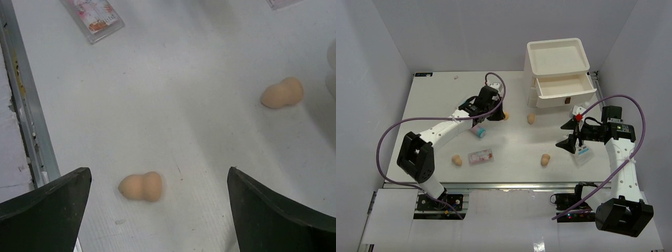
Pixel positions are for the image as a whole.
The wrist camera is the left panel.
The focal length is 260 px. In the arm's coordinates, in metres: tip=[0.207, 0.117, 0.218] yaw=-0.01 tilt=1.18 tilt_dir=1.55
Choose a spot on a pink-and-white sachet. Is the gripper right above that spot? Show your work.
Pink-and-white sachet: at (90, 11)
Going straight down, the gripper lands at: (160, 203)
Gap right in the image ≈ -0.117 m
Gap up in the image ≈ 0.299 m
Image right, in the arm's axes = (cos(yaw), sin(yaw)) = (cos(-0.01), sin(-0.01)) = (1.000, -0.010)
Image up, in the arm's axes = (-sin(yaw), cos(yaw)) = (0.010, 1.000)
Move = gap right × image right + gap up × image up = -0.117 × (1.000, -0.010) + 0.299 × (0.010, 1.000) = (-0.114, 0.300) m
Target = tip + move = (0.207, 0.117) + (-0.114, 0.300) = (0.093, 0.417) m
Distance to move = √((-0.114)² + 0.300²) = 0.321 m
Lined up (within 0.02 m)? 0.321 ≥ 0.02, so no
